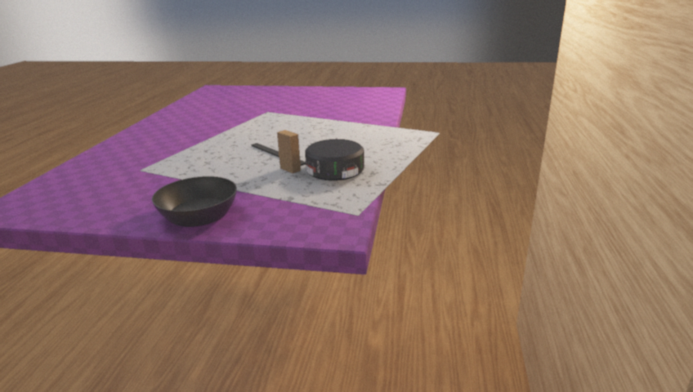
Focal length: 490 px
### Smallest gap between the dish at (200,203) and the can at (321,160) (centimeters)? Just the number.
11.5

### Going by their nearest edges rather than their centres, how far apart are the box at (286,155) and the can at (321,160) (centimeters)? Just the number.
0.7

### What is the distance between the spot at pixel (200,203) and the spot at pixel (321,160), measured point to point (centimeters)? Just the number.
16.8

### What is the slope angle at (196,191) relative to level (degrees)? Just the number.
59

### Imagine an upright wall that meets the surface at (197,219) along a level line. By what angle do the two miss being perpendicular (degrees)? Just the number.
61

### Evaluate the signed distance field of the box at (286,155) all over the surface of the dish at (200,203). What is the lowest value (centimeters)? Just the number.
10.5

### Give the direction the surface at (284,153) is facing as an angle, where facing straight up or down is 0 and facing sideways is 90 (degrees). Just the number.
90

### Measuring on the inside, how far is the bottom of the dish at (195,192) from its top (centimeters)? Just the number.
2.6

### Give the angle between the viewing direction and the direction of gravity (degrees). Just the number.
64

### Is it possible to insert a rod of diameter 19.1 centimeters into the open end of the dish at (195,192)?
No

